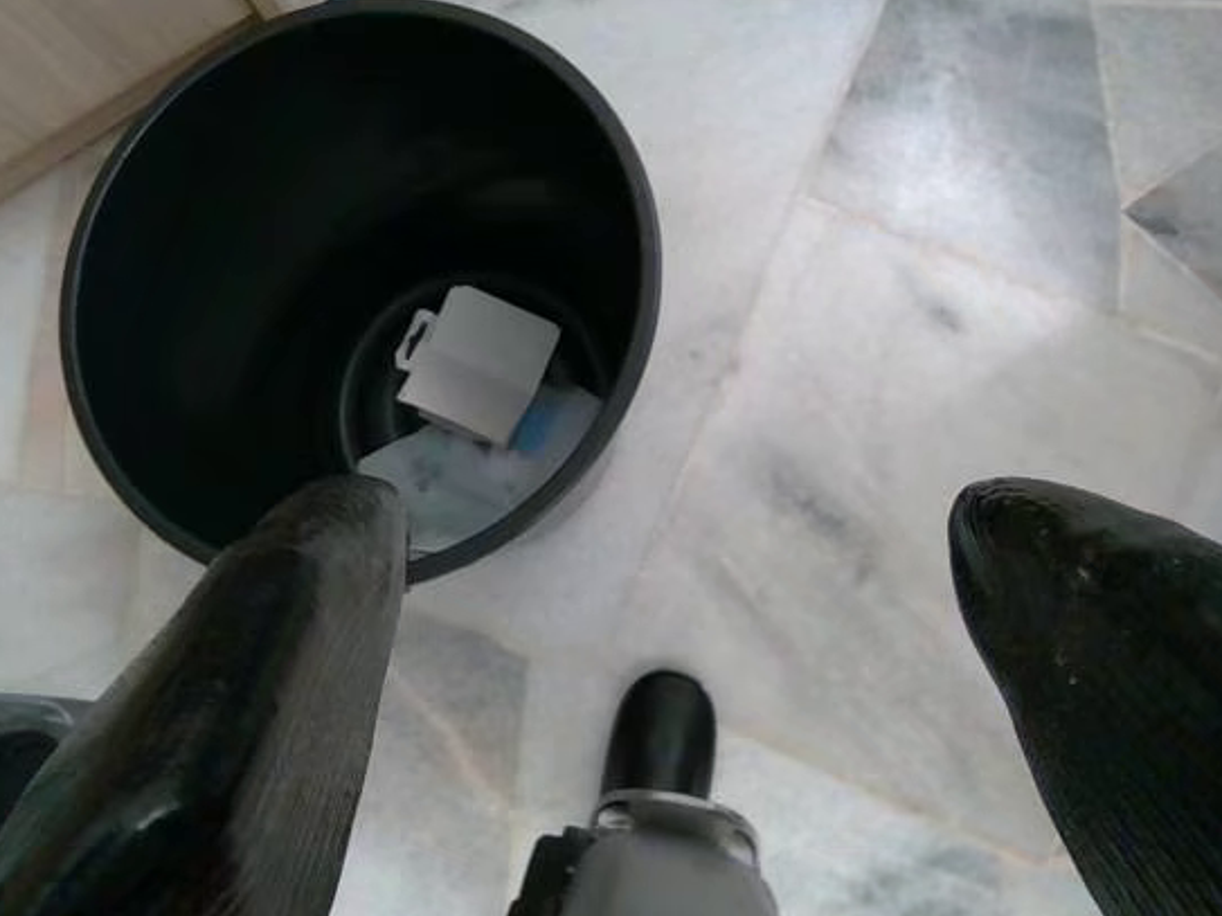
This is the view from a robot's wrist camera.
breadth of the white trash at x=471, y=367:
10.3 centimetres
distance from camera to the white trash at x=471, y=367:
66.8 centimetres
